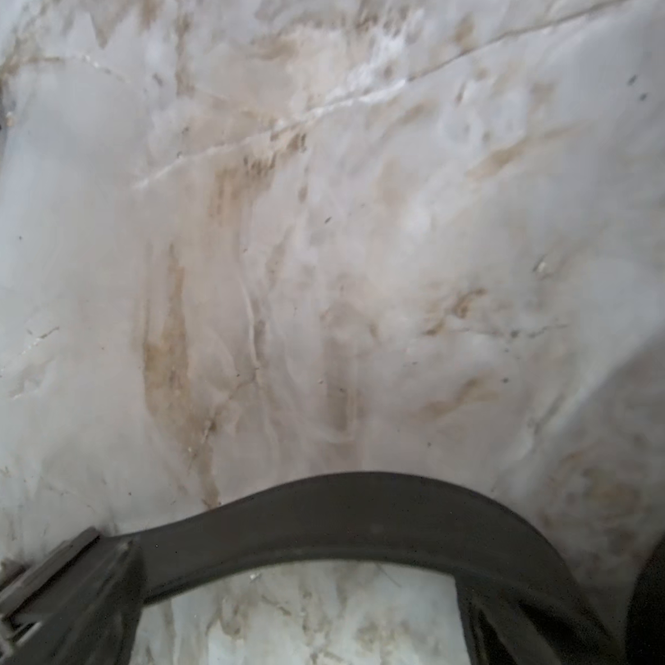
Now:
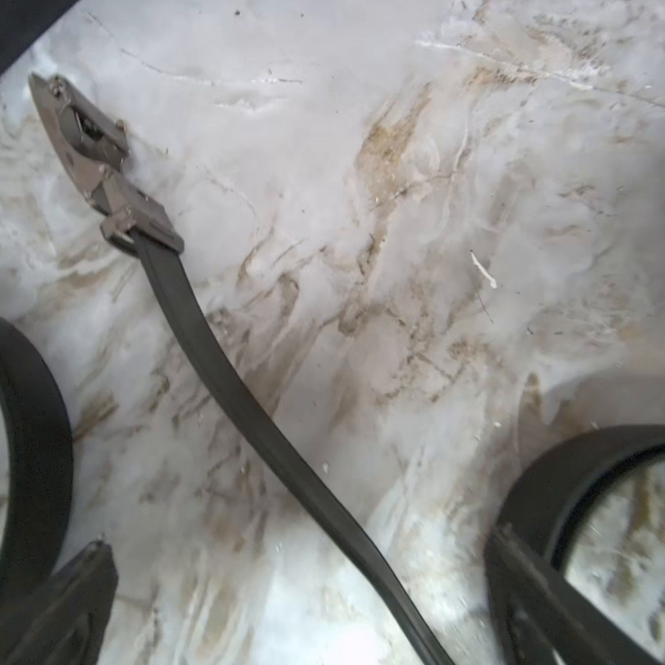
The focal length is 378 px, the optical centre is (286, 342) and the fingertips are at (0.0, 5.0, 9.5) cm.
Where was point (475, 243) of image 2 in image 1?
[328, 468]
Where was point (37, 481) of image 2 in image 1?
out of view
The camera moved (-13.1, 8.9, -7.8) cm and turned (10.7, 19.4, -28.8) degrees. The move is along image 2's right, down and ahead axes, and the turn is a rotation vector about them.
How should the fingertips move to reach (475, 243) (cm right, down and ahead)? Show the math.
Match in image 1: (328, 468)
Lens distortion: small
Without the rotation = (328, 468) rotated by (-10.7, -19.4, 28.8) degrees = (105, 530)
Parallax in x = 105 - 475 = -370 px
Pixels from centre = 105 - 286 = -181 px
Depth = (focal length · move right - pixels from centre · move ahead) / parallax = (378 · (-13.1) - (-181) · (-7.8)) / (-370) = (-4951.8 - 1411.8) / (-370) = -6363.6 / (-370) = 17.2 cm
Right of the camera ≈ 8.6 cm
Down from the camera ≈ -4.3 cm
Offset = (right, down, depth) - fingertips = (8.6, -4.3, 17.2) - (0.0, 5.0, 9.5) = (8.6, -9.3, 7.7) cm
Would the fingertips close on that exact spot? no
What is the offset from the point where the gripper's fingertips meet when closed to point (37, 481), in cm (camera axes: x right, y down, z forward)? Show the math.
Match in image 1: out of view, so can't triangulate
Depth ≈ 14.4 cm
Right of the camera ≈ -9.5 cm
Down from the camera ≈ 4.9 cm
Offset = (right, down, depth) - fingertips = (-9.5, 4.9, 14.4) - (0.0, 5.0, 9.5) = (-9.5, -0.1, 4.9) cm
Would the fingertips close on that exact spot? no
